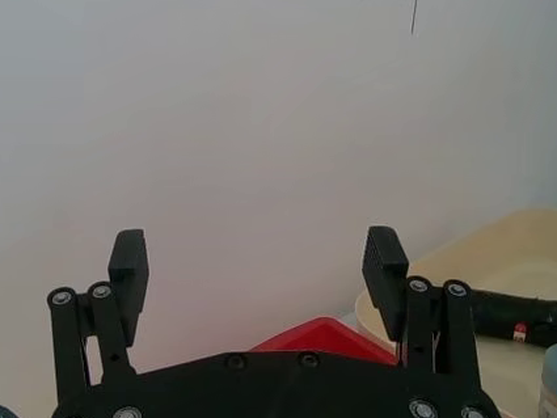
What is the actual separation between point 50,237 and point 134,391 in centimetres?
28.0

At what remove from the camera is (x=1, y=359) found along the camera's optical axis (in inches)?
13.83

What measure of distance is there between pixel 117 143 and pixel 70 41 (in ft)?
0.256

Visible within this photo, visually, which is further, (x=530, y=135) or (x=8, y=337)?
(x=530, y=135)

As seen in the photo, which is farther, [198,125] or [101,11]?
[198,125]

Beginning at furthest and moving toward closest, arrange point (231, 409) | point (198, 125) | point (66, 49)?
point (198, 125) → point (66, 49) → point (231, 409)

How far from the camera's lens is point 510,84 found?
2.181 feet

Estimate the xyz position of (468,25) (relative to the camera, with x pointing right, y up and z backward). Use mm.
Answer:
(210, 203, -575)

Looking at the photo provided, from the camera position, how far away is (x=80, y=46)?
13.11 inches

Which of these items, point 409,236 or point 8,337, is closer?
point 8,337

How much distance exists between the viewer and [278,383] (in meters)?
0.112

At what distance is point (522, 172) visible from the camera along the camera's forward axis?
751mm

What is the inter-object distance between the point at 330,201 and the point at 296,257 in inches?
2.68

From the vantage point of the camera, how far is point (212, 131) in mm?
420

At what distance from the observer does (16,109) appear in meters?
0.320

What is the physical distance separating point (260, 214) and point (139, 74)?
0.174m

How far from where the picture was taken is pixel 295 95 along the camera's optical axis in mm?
462

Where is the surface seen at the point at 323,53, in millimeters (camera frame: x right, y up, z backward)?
(40, 140, -464)

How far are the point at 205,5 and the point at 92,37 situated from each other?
0.090m

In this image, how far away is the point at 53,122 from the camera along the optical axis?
337mm

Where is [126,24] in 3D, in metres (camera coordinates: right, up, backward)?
(-0.105, 0.127, -0.347)

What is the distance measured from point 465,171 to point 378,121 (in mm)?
185

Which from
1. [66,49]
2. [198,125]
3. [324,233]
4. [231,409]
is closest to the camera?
[231,409]
